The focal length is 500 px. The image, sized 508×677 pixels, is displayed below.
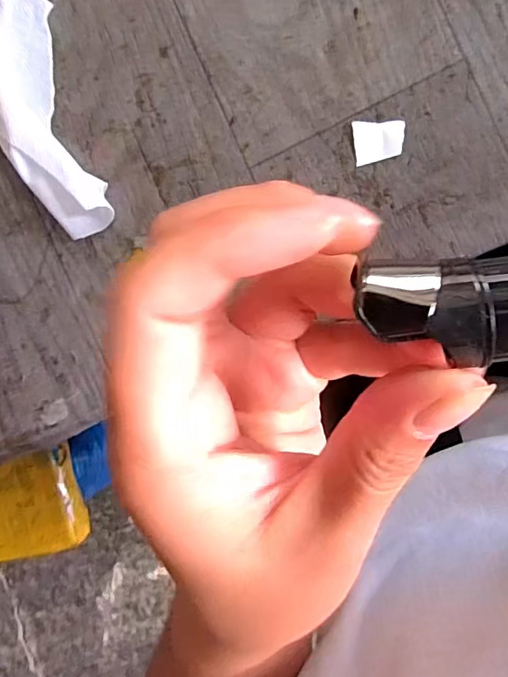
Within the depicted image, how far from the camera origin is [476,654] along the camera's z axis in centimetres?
22.1

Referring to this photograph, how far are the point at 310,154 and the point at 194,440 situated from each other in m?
0.192

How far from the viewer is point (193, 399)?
0.378 ft

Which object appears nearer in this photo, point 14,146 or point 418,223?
point 418,223

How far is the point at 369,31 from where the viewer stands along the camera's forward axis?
0.777 ft

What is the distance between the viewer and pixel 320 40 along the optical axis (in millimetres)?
244

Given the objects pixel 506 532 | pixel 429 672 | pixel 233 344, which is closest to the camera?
pixel 233 344

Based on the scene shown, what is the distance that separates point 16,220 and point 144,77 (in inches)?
4.52

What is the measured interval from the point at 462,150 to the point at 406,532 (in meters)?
0.239

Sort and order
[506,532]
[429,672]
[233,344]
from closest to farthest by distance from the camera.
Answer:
[233,344] → [429,672] → [506,532]

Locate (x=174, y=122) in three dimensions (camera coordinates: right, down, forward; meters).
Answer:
(-0.043, -0.123, 0.272)

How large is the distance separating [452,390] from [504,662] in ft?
0.607

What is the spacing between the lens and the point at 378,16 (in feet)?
0.767

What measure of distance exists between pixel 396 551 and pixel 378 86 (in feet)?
0.889

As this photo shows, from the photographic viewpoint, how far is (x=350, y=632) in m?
0.272

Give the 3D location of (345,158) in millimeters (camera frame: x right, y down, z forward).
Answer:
(50, -98, 252)

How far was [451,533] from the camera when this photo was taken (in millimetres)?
299

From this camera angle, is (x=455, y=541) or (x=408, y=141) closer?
(x=408, y=141)

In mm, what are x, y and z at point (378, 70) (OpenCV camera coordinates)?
(66, -142, 239)

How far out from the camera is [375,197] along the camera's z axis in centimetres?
25.3

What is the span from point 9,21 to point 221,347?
27.2 cm

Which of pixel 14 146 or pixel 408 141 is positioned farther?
pixel 14 146

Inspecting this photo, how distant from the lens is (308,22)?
243 mm
